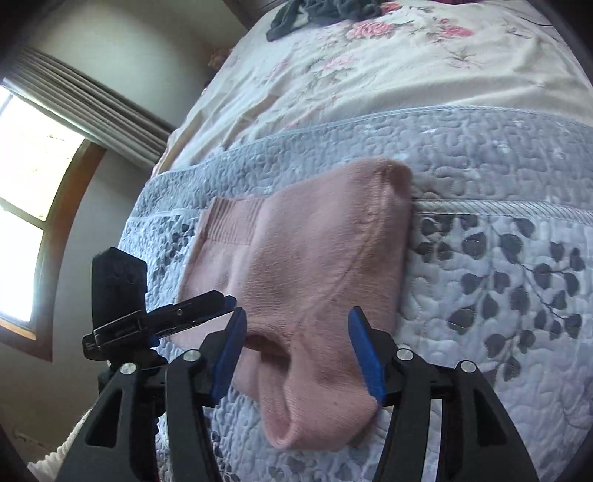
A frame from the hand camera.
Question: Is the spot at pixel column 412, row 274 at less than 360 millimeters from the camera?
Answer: Yes

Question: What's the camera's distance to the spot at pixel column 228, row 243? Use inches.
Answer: 13.9 inches

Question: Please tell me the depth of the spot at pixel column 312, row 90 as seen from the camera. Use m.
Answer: 0.407 meters

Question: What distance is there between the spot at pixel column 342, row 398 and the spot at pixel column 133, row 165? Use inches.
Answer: 62.0 inches

